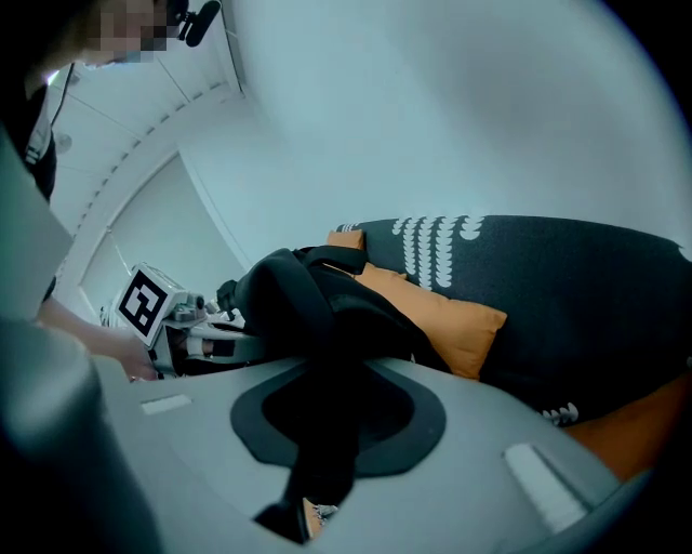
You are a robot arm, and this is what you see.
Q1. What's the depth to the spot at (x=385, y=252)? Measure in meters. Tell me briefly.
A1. Depth: 0.63 m.

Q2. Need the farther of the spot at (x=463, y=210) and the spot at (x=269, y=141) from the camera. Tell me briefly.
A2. Probably the spot at (x=269, y=141).

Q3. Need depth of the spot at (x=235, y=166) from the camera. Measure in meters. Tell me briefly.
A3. Roughly 1.48 m.

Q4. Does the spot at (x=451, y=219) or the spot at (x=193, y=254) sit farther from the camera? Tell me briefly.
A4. the spot at (x=193, y=254)

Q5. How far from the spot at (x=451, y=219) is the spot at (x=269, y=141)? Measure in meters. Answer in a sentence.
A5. My estimate is 2.04 m.

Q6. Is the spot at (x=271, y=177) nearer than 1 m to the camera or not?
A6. no

